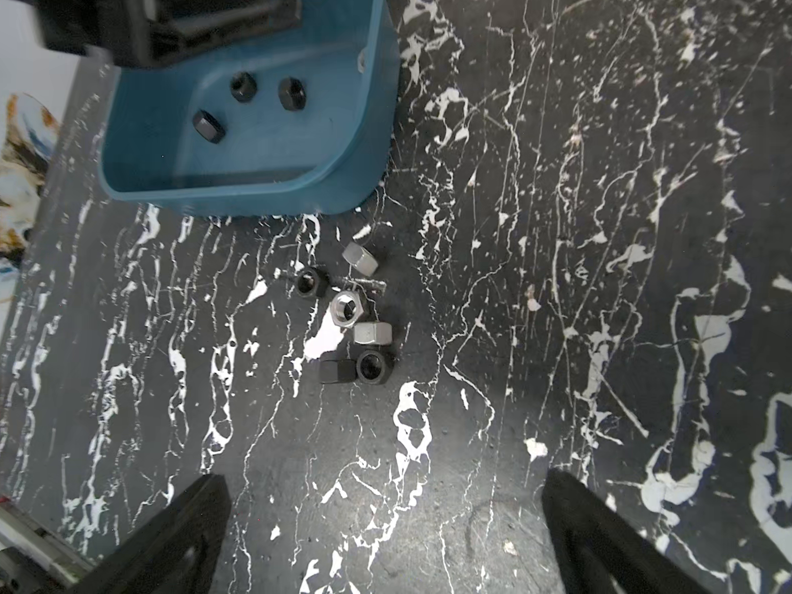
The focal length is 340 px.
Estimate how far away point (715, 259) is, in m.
0.166
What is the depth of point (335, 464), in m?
0.224
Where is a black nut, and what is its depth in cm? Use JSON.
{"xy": [292, 95], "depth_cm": 27.2}
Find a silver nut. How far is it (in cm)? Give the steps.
Position in the image: (356, 255)
Edges: (345, 247), (375, 270)
Apparent span = sqrt((375 - 345)^2 + (270 - 247)^2) = 38 px
Physical span ≈ 2.4 cm
Depth = focal length * physical span / apparent span = 340 * 2.4 / 38 = 21.5 cm
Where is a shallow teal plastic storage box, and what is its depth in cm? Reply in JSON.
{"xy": [292, 161], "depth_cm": 28.0}
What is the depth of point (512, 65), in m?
0.223
